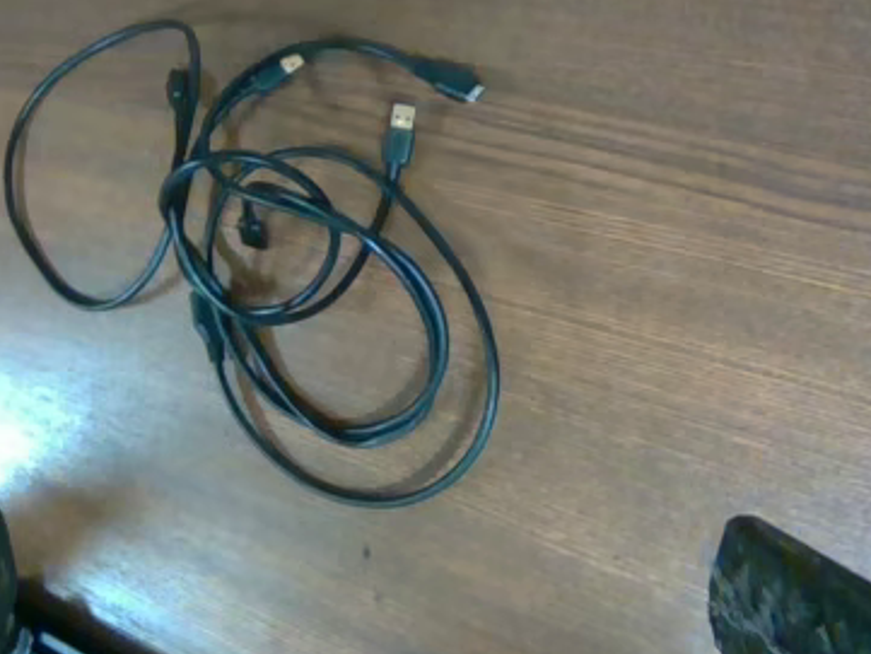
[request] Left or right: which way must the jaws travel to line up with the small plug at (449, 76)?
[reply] right
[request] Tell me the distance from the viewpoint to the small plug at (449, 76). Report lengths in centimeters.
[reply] approximately 42 cm
